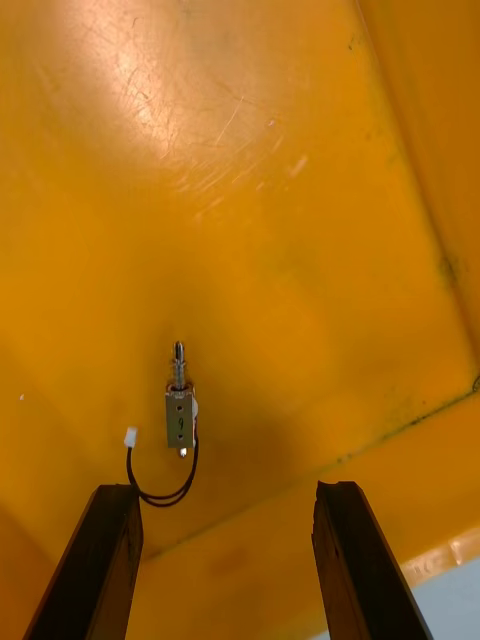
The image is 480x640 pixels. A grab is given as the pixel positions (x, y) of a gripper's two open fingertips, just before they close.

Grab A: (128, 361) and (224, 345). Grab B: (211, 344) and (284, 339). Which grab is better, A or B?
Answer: A

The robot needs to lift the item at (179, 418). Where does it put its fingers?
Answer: [[144, 390], [218, 386]]

